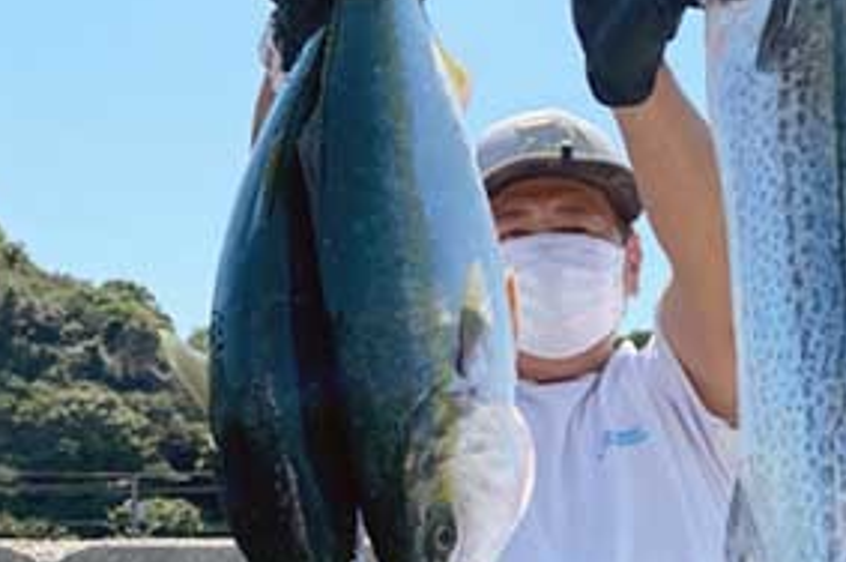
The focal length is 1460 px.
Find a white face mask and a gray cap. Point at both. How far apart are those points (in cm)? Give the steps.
White face mask: pixel (563, 291), depth ≈ 159.2 cm
Gray cap: pixel (557, 156), depth ≈ 157.0 cm
Difference in the image plane ≈ 14.2 cm
Depth difference = 159.2 - 157.0 = 2.2 cm
Total distance = √(difference in the image plane² + depth difference²) = √(14.2² + 2.2²) = 14.4 cm
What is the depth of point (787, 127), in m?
1.114
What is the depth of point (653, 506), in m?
1.556
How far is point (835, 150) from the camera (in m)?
1.105
